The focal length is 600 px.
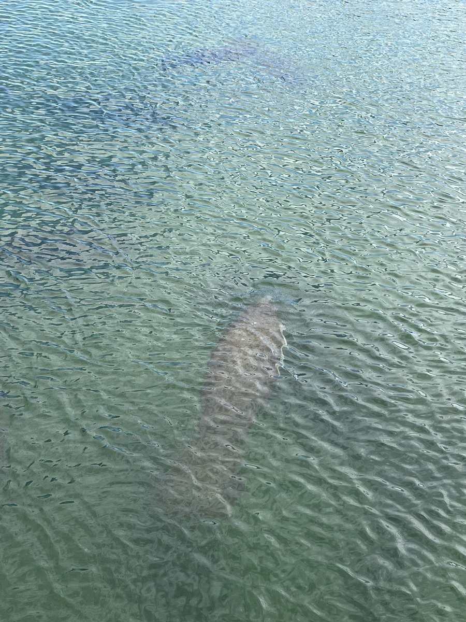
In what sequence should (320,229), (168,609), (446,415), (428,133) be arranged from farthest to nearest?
1. (428,133)
2. (320,229)
3. (446,415)
4. (168,609)

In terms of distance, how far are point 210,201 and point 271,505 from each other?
45.5ft

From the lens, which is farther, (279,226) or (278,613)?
(279,226)

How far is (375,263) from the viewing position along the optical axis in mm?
20781

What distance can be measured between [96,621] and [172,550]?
1.81m

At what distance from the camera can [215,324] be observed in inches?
689

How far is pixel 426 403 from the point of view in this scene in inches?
609

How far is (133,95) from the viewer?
31.8 metres

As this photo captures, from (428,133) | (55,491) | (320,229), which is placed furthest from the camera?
(428,133)

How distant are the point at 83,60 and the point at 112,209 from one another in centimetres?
1707

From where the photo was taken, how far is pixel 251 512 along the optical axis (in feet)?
40.9

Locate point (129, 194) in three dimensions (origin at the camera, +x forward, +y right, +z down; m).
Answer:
(23.56, -4.04, -4.57)

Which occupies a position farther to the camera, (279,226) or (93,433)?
(279,226)

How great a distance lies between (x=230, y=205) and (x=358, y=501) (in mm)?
13683

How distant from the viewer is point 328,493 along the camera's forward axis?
1298cm

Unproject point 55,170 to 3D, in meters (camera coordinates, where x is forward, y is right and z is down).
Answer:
(24.61, -7.25, -5.74)

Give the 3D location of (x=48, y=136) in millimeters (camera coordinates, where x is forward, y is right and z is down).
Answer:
(26984, -8272, -7831)

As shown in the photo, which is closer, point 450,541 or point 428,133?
point 450,541

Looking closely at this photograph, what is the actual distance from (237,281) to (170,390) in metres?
5.43

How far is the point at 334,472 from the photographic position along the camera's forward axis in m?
13.5

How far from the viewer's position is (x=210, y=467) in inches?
518

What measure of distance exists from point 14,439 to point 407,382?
392 inches

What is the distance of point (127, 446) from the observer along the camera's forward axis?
13648mm
